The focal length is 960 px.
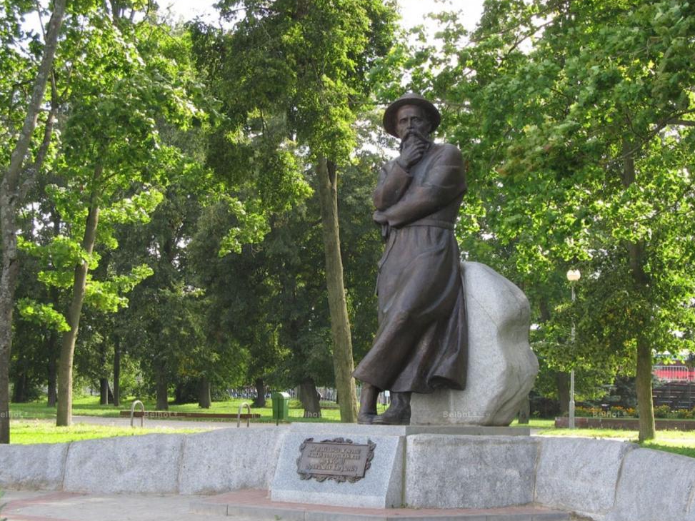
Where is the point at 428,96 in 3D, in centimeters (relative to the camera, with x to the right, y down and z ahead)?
(144, -293, 1712)

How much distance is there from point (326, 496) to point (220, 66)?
13.3 m

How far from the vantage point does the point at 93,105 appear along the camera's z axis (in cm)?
1543

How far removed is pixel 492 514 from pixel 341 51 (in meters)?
12.5

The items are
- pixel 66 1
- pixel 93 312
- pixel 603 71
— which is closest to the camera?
pixel 603 71

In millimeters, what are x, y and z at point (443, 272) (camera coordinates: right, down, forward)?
(875, 107, 8697)

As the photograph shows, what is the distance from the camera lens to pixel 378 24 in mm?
20165

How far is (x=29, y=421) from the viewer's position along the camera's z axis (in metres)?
26.3

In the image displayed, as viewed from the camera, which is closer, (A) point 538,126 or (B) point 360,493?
(B) point 360,493

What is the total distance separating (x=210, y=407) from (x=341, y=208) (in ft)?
53.7

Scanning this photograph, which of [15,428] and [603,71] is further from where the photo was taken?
[15,428]

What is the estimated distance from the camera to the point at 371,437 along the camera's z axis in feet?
26.5

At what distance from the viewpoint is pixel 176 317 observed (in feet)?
121

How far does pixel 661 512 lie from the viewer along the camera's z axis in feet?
22.9

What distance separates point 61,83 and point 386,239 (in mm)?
9407

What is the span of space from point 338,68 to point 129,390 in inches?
2073

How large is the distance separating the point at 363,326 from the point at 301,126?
576 inches

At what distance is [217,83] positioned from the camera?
736 inches

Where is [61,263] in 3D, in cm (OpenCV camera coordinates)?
(-653, 7, 2191)

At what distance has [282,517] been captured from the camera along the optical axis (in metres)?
7.62

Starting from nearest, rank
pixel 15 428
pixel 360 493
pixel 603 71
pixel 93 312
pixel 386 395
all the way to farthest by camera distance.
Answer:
1. pixel 360 493
2. pixel 603 71
3. pixel 15 428
4. pixel 93 312
5. pixel 386 395

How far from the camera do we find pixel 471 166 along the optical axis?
16287mm

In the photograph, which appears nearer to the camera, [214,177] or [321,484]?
[321,484]
